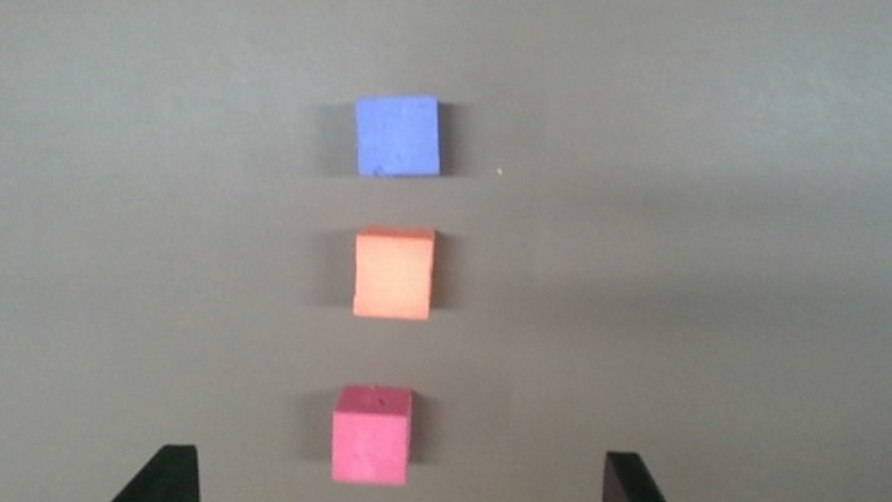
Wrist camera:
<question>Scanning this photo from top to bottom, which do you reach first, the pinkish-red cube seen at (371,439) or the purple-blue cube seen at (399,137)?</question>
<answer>The purple-blue cube.</answer>
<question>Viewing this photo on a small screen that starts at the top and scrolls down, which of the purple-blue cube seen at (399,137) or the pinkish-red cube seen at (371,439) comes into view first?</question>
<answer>The purple-blue cube.</answer>
